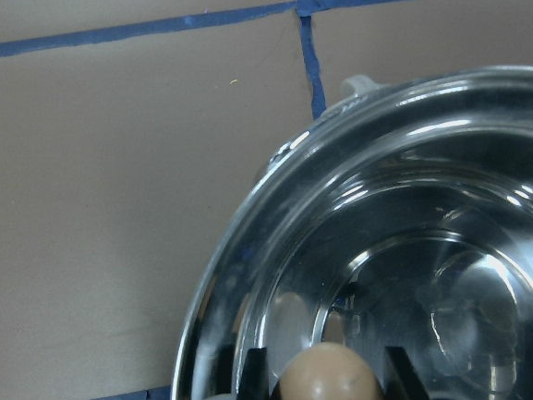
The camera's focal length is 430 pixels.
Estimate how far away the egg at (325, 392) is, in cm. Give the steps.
True size ≈ 3.3 cm
Endpoints: (279, 392), (381, 392)
Apparent size = 381 − 279 = 102 px
Distance = focal length × true size ÷ apparent size = 430 × 3.3 ÷ 102 = 13.9 cm
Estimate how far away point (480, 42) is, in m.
0.29
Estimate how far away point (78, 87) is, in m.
0.28
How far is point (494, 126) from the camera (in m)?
0.17
